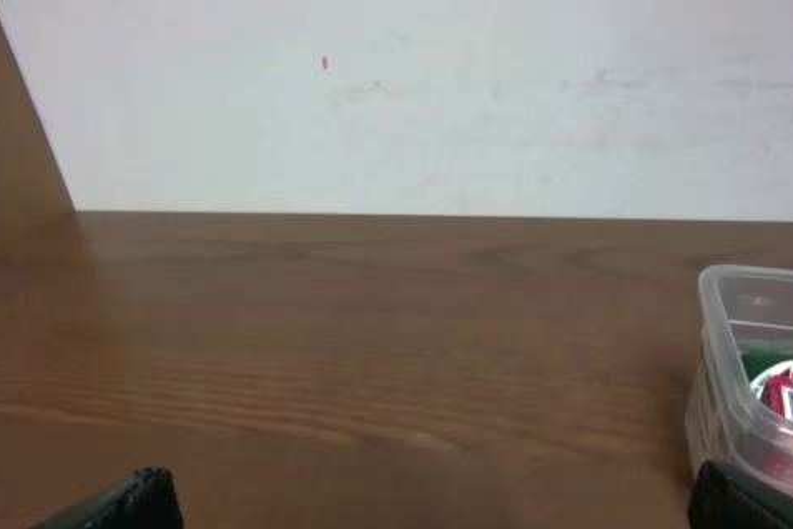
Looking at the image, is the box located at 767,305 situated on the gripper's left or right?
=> Right
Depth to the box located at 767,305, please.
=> 297mm
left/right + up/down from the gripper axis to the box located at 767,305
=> Right 192mm, down 61mm
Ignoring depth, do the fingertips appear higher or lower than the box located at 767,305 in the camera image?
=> Lower
